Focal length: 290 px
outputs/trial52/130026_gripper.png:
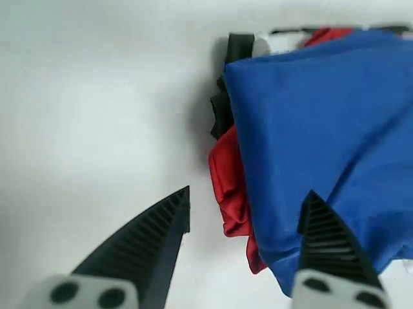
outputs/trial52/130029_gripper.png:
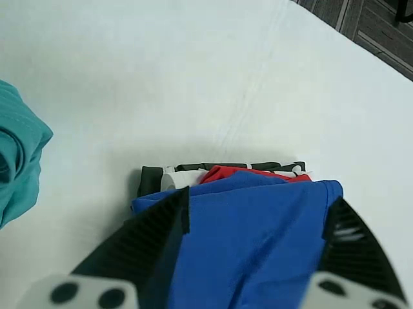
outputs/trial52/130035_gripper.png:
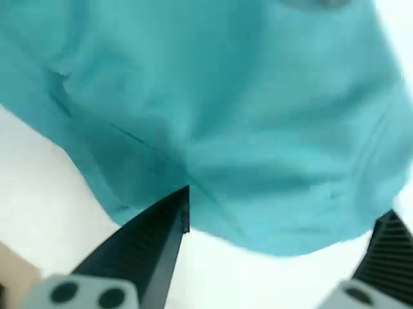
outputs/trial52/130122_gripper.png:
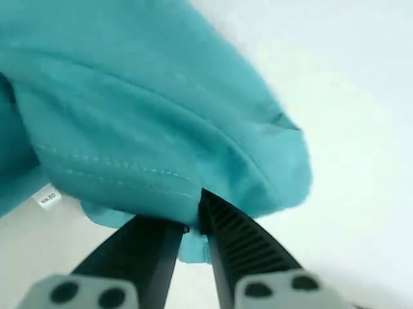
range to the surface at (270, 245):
97 millimetres
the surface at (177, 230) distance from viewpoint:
118 millimetres
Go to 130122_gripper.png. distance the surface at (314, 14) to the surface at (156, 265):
181 millimetres
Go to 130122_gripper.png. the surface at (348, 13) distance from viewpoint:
194 millimetres
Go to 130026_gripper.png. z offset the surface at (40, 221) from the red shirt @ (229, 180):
53 millimetres
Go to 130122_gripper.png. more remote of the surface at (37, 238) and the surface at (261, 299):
The surface at (37, 238)
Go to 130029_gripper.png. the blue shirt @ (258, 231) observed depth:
203 millimetres
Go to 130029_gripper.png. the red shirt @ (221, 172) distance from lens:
229 millimetres
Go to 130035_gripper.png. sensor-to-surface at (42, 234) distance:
188 millimetres
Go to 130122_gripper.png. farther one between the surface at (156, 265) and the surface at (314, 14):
The surface at (314, 14)
